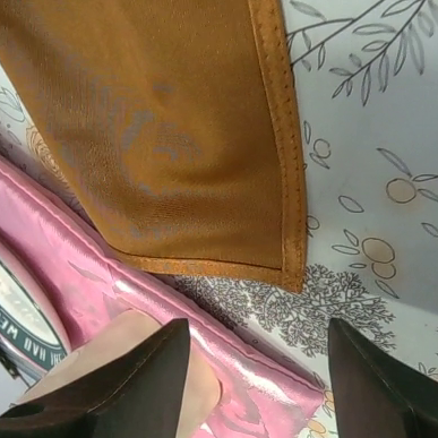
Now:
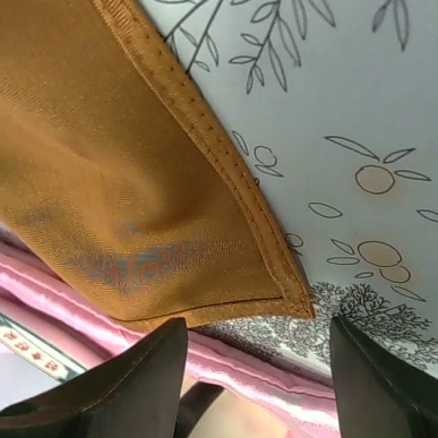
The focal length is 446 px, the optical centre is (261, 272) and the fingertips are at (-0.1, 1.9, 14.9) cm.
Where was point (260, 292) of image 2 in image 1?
[263, 259]
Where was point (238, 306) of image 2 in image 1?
[237, 267]
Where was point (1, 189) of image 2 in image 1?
[53, 102]
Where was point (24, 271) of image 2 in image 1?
[23, 184]
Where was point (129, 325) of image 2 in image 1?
[124, 258]
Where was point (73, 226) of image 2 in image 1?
[110, 156]
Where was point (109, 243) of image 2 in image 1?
[140, 180]
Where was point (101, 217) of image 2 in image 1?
[144, 156]
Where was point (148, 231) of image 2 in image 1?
[185, 180]
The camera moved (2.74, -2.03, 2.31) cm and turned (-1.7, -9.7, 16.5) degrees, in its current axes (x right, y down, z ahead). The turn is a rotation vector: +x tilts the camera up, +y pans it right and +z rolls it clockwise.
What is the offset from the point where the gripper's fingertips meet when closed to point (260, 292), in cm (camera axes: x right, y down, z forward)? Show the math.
Same point in image 1: (263, 259)
Lens distortion: small
Without the rotation = (263, 259) rotated by (1.7, 9.7, -16.5) degrees = (333, 235)
Disparity in x = 333 − 260 = 73 px
Pixels from centre = 333 − 261 = 72 px
Depth = (focal length × move right − pixels from centre × move ahead) ÷ disparity = (446 × 2.74 − 72 × 2.31) ÷ 73 = (1222.04 − 166.32) ÷ 73 = 1055.72 ÷ 73 = 14.5 cm
Right of the camera = (x − centre x) × depth ÷ focal length = (260 − 261) × 14.5 ÷ 446 = 0.0 cm
Down from the camera = (y − centre y) × depth ÷ focal length = (292 − 272) × 14.5 ÷ 446 = 0.7 cm
Offset = (right, down, depth) − fingertips = (0.0, 0.7, 14.5) − (-0.1, 1.9, 14.9) = (0.1, -1.2, -0.4) cm
Would the fingertips close on that exact spot? maybe
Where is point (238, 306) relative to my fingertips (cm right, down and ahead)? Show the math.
Same point in image 1: (237, 267)
Lens distortion: small
Without the rotation = (237, 267) rotated by (1.7, 9.7, -16.5) degrees = (309, 250)
Disparity in x = 309 − 238 = 71 px
Pixels from centre = 309 − 261 = 48 px
Depth = (focal length × move right − pixels from centre × move ahead) ÷ disparity = (446 × 2.74 − 48 × 2.31) ÷ 71 = (1222.04 − 110.88) ÷ 71 = 1111.16 ÷ 71 = 15.7 cm
Right of the camera = (x − centre x) × depth ÷ focal length = (238 − 261) × 15.7 ÷ 446 = -0.8 cm
Down from the camera = (y − centre y) × depth ÷ focal length = (306 − 272) × 15.7 ÷ 446 = 1.2 cm
Offset = (right, down, depth) − fingertips = (-0.8, 1.2, 15.7) − (-0.1, 1.9, 14.9) = (-0.7, -0.7, 0.8) cm
Would the fingertips close on that exact spot? maybe
